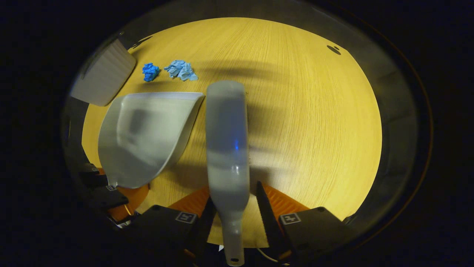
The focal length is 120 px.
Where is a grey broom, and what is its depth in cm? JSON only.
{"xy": [226, 133], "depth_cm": 9.4}
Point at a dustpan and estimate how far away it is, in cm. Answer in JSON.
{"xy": [144, 137], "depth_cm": 14.2}
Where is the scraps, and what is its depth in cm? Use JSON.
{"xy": [150, 71], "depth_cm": 13.2}
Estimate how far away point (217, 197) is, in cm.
9.4
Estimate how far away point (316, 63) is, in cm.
14.7
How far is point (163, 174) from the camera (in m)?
0.135
